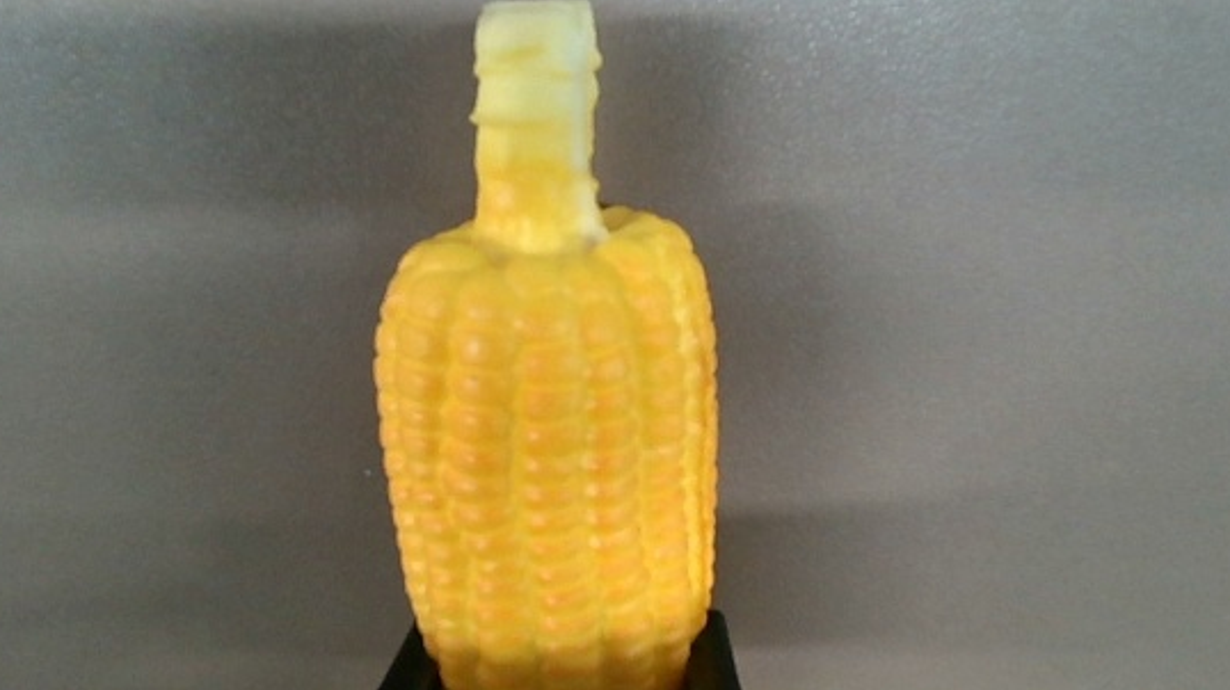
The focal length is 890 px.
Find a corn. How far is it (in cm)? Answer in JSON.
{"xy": [545, 339], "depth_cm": 11.7}
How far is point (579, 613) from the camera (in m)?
0.128
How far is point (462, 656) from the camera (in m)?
0.132
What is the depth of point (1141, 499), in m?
0.166
